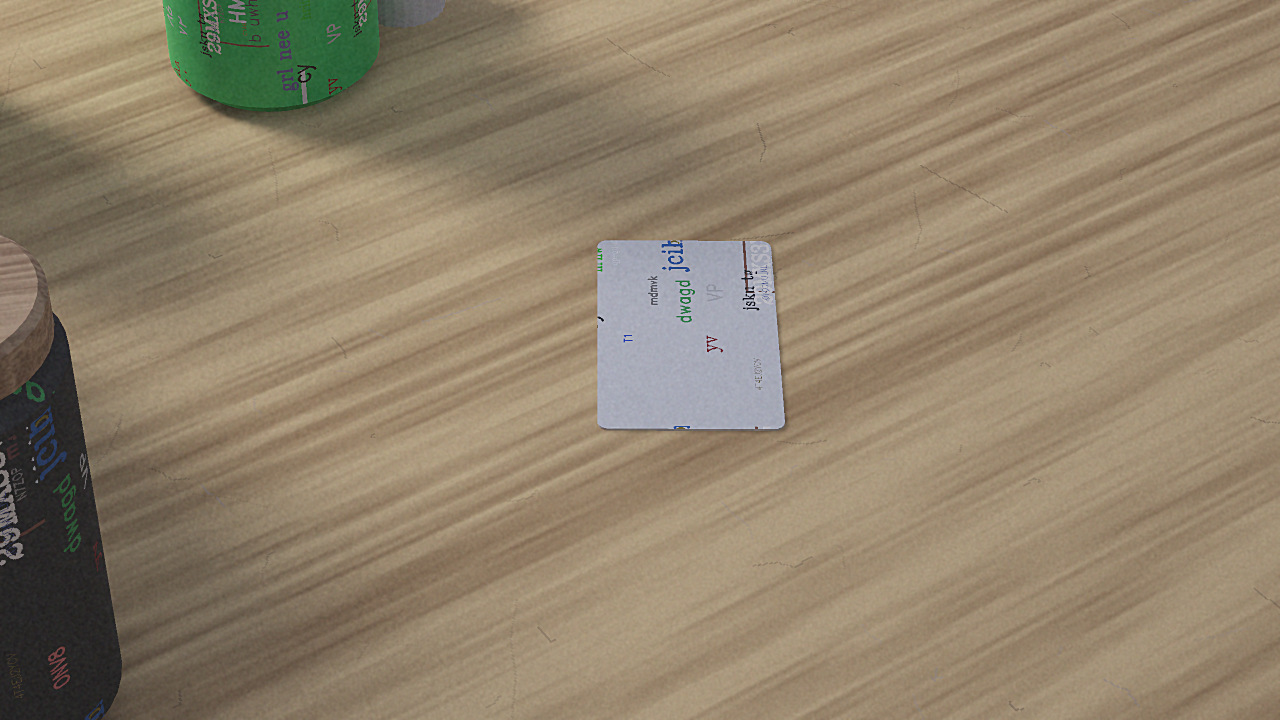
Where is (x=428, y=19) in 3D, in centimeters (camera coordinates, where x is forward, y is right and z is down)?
(91.0, -7.3, -11.7)

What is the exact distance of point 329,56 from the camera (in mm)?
857

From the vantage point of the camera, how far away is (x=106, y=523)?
725 millimetres

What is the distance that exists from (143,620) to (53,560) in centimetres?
8.2

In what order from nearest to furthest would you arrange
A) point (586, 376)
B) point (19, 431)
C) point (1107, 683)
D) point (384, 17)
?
1. point (19, 431)
2. point (1107, 683)
3. point (586, 376)
4. point (384, 17)

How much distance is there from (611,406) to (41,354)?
21.4 centimetres

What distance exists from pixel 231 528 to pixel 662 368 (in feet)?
0.449

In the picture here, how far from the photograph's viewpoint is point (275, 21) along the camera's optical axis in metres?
0.840

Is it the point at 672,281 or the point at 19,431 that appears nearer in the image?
the point at 19,431

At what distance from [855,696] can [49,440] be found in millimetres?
218

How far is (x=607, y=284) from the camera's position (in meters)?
0.805

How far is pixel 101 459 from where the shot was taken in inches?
29.31

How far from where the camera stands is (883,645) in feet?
2.285

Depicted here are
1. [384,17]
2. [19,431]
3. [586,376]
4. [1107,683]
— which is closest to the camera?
[19,431]

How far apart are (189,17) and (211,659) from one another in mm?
248

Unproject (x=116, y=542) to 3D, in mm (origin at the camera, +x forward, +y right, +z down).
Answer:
(720, -143, 50)

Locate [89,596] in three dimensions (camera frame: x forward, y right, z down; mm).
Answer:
(640, -134, 57)

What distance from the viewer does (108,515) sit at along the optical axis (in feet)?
2.388

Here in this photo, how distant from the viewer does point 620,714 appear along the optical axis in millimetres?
677

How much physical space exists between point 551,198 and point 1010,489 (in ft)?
0.608

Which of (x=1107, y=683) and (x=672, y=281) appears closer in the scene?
(x=1107, y=683)

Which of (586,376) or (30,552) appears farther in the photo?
(586,376)

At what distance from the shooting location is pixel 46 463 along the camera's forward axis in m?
0.603
